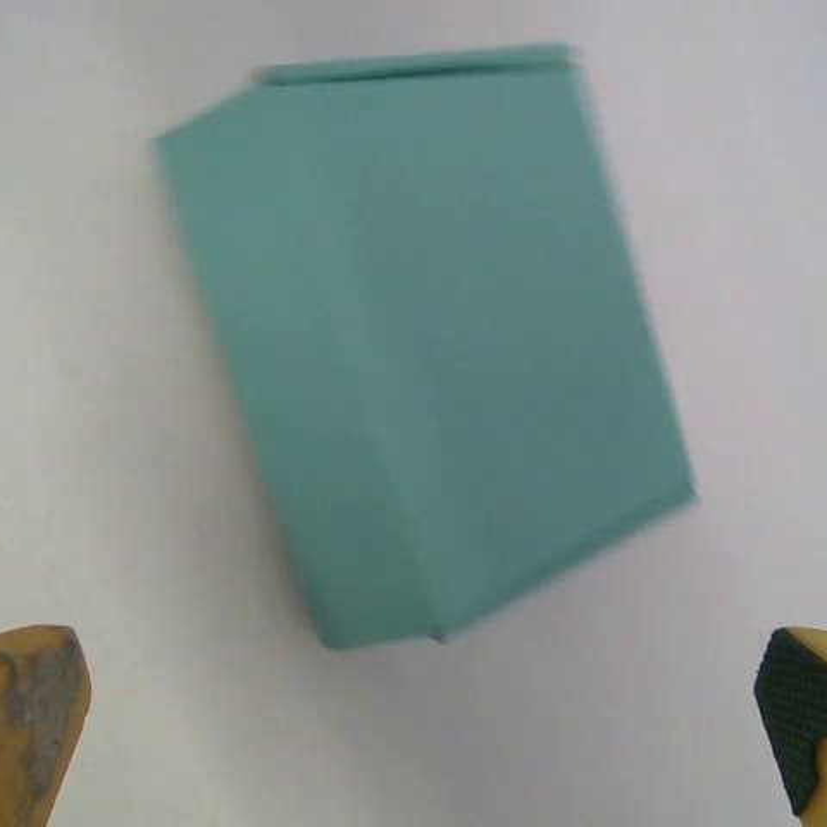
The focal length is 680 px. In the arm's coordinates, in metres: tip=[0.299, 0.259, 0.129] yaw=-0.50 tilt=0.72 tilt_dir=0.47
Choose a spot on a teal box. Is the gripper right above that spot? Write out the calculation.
Teal box: at (404, 240)
Where the gripper would land: (248, 580)
Error right in the image ~ 0.025 m
Error up in the image ~ 0.087 m
Image right, in the arm's axes = (cos(yaw), sin(yaw)) = (cos(-0.50), sin(-0.50)) = (0.878, -0.479)
Image up, in the arm's axes = (-sin(yaw), cos(yaw)) = (0.479, 0.878)
Move = error right * image right + error up * image up = 0.025 * (0.878, -0.479) + 0.087 * (0.479, 0.878) = (0.064, 0.064) m
Target = tip + move = (0.299, 0.259) + (0.064, 0.064) = (0.363, 0.323) m
Distance to move = sqrt(0.064**2 + 0.064**2) = 0.091 m
Lined up (within 0.02 m)? 0.091 >= 0.02, so no
